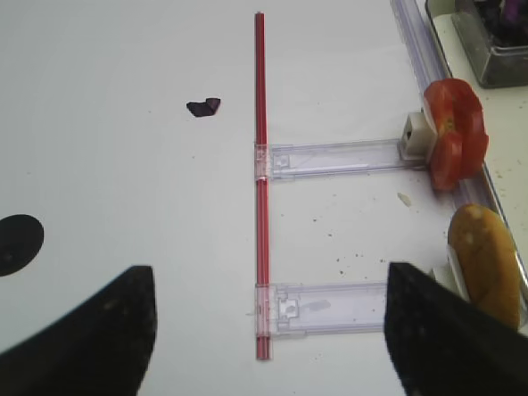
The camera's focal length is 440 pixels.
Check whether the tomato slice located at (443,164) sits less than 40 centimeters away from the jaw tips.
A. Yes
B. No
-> A.
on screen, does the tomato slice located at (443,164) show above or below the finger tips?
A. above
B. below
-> A.
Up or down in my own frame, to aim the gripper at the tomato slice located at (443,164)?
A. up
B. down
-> B.
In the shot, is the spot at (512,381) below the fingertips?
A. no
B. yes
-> B.
